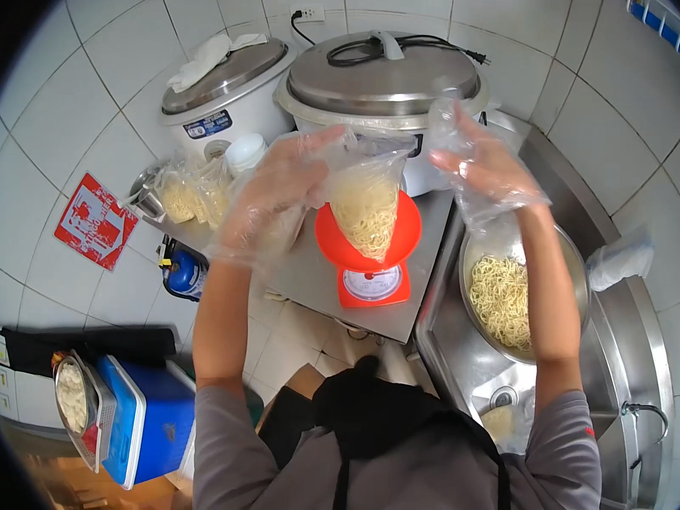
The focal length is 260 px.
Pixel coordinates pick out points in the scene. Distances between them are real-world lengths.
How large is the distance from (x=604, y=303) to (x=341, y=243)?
76.2 centimetres

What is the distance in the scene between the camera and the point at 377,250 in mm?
389

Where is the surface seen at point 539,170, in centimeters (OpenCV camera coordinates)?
(57.3, -25.5, 56.7)

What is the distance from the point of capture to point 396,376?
1185 millimetres

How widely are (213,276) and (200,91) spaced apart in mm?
588

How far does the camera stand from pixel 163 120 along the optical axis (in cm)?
53.2

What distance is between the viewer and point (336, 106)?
0.423 meters

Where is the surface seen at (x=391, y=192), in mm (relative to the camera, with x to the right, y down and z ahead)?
(66, -81, 326)

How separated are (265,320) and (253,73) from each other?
4.070 ft

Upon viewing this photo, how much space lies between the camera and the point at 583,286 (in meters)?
0.387

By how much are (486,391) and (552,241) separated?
77.8 cm

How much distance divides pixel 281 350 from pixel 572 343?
1.337 metres

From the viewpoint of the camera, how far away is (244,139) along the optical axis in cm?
59.7

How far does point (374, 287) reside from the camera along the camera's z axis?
493 mm

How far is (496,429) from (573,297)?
660 millimetres

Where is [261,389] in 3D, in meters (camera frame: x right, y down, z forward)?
(-0.445, 0.728, 1.251)

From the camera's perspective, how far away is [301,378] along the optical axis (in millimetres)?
1256

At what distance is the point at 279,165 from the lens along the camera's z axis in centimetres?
22.4
